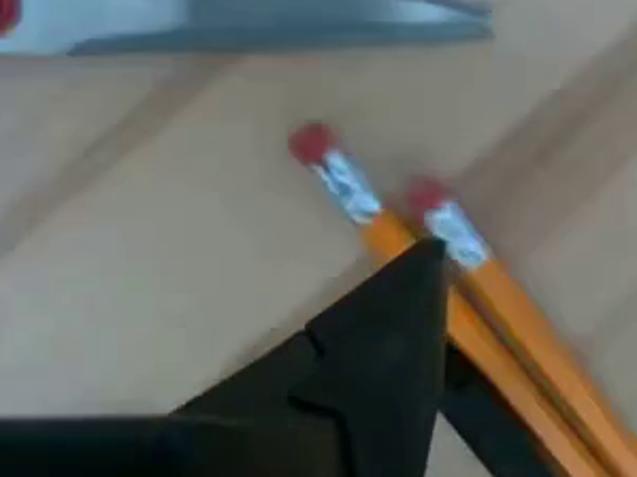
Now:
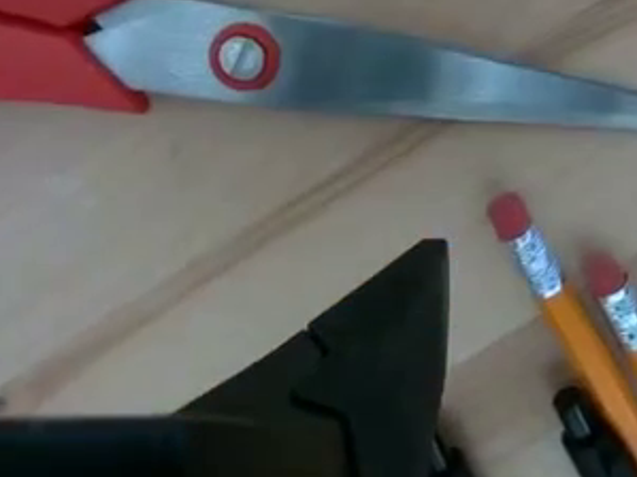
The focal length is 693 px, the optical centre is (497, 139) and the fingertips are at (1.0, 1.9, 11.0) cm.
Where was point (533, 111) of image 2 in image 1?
[324, 33]
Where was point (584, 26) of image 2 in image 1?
out of view
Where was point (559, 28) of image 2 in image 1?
out of view
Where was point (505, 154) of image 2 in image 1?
[302, 80]
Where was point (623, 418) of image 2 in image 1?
[475, 346]
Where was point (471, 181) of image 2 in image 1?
[270, 113]
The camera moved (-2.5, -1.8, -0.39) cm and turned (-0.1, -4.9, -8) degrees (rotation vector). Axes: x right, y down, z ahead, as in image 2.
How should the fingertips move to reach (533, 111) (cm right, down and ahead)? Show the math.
Same point in image 1: (324, 33)
Lens distortion: small
Corrected for the turn = (324, 33) rotated by (0.1, 4.9, 8) degrees = (402, 15)
Parallax in x = 402 − 533 = -131 px
Pixels from centre = 402 − 497 = -95 px
Depth = (focal length × move right − pixels from centre × move ahead) ÷ parallax = (693 × (-2.5) − (-95) × (-0.39)) ÷ (-131) = (-1732.5 − 37.05) ÷ (-131) = -1769.55 ÷ (-131) = 13.5 cm
Right of the camera = (x − centre x) × depth ÷ focal length = (533 − 497) × 13.5 ÷ 693 = 0.7 cm
Down from the camera = (y − centre y) × depth ÷ focal length = (111 − 139) × 13.5 ÷ 693 = -0.5 cm
From the fingertips = (right, down, depth) − fingertips = (0.7, -0.5, 13.5) − (1.0, 1.9, 11.0) = (-0.3, -2.4, 2.5) cm
Between the fingers? no
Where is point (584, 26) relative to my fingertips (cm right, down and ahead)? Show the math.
Same point in image 1: out of view, so can't triangulate
Estimated depth ≈ 12.9 cm
Right of the camera = (x − centre x) × depth ÷ focal length = (584 − 497) × 12.9 ÷ 693 = 1.6 cm
Down from the camera = (y − centre y) × depth ÷ focal length = (26 − 139) × 12.9 ÷ 693 = -2.1 cm
From the fingertips = (right, down, depth) − fingertips = (1.6, -2.1, 12.9) − (1.0, 1.9, 11.0) = (0.6, -4.0, 1.9) cm
Between the fingers? no
